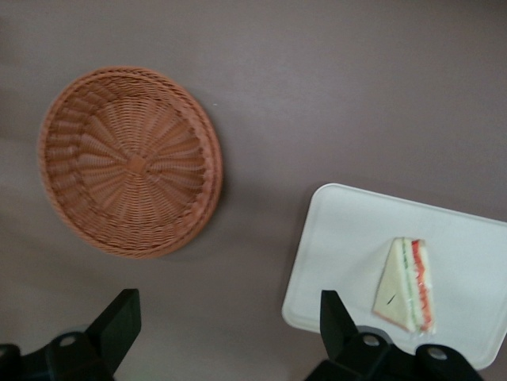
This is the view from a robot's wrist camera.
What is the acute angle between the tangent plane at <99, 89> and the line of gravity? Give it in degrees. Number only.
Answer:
31
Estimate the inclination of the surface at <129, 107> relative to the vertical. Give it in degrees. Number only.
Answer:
88
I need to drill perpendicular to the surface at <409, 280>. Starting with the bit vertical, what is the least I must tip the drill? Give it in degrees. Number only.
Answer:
47
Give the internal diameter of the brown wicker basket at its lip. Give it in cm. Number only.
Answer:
27
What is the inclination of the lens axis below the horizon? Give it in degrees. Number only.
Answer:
79
